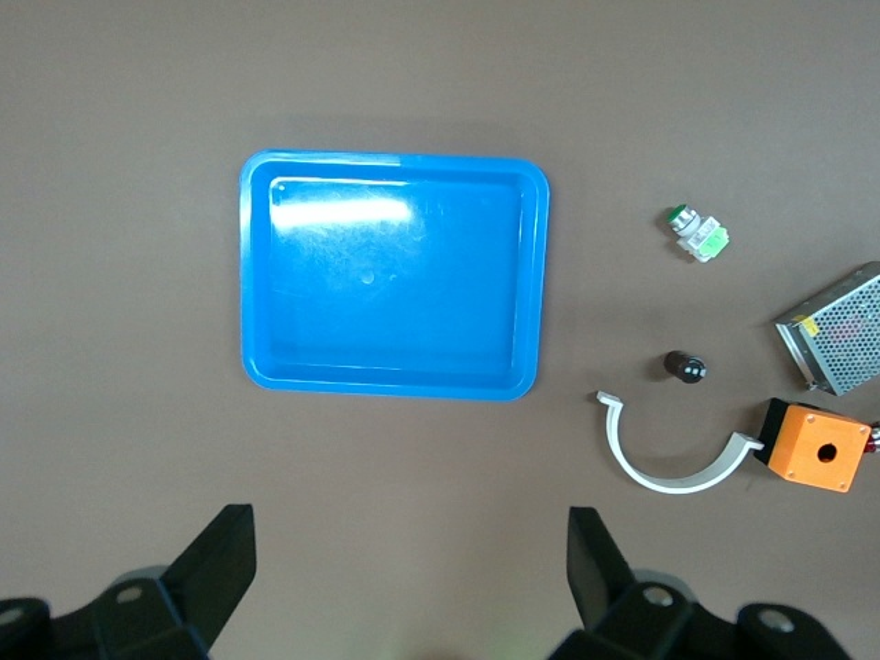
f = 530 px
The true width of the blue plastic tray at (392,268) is 33.2 centimeters.
